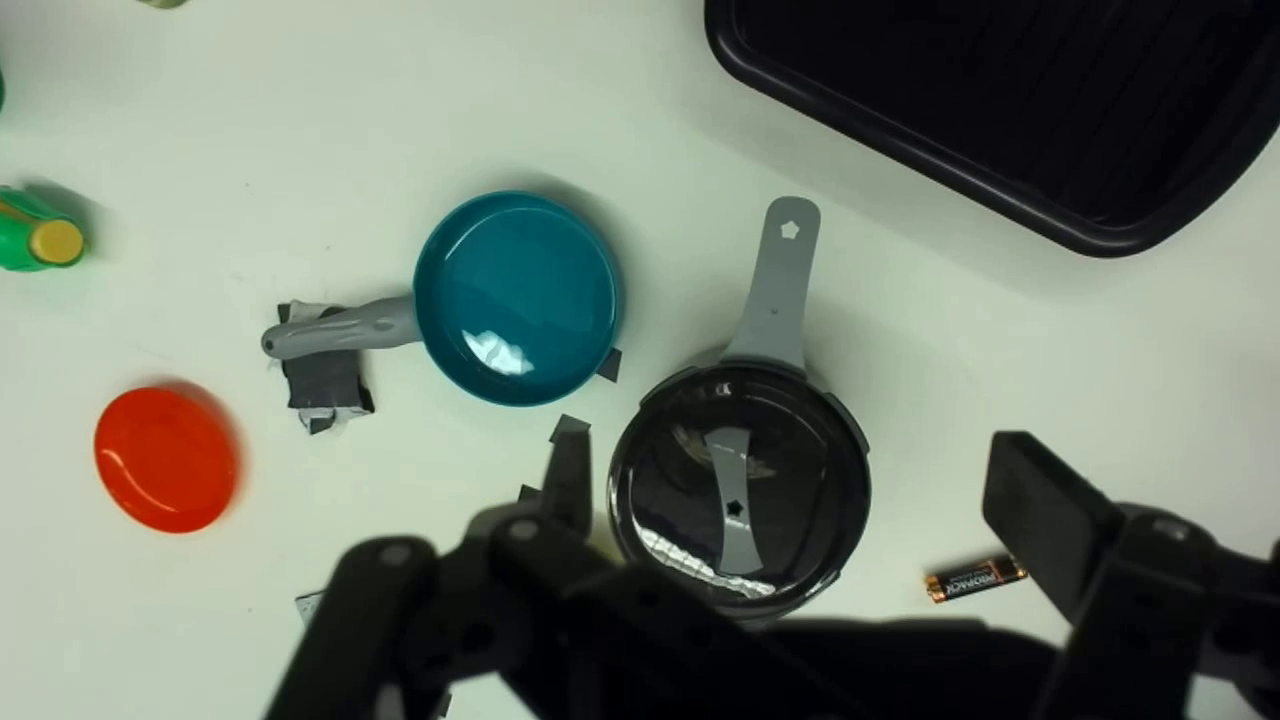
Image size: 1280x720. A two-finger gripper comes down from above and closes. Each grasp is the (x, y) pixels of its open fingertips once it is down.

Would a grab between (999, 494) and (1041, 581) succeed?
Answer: No

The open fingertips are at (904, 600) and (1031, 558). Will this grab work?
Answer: Yes

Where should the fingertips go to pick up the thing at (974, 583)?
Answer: [[951, 548], [977, 604]]

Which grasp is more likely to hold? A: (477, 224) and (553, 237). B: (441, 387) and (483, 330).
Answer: B

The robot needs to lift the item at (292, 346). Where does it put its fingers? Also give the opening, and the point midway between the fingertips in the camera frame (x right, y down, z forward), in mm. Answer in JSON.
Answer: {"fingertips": [[404, 263], [477, 279]], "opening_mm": 44, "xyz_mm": [-113, -51, 410]}

